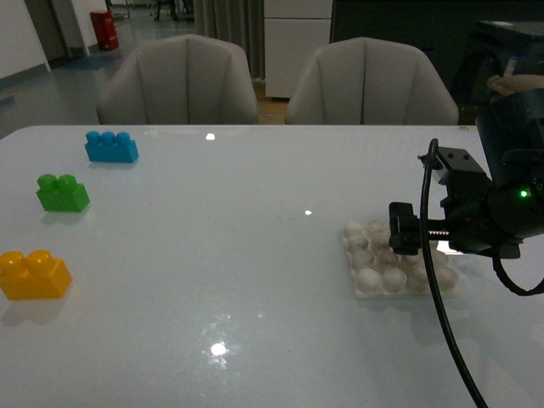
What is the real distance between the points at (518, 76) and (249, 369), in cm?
200.3
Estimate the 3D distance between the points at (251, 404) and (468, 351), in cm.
23.3
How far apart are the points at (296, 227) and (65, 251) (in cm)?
33.4
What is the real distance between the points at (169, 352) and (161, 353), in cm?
0.9
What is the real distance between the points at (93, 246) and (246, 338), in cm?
28.1
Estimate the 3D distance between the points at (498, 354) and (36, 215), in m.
0.676
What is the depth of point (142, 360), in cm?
34.9
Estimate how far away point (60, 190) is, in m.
0.525
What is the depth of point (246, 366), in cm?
34.1
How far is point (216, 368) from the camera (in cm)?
33.1
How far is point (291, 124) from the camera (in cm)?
93.5
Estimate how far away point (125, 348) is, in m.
0.361
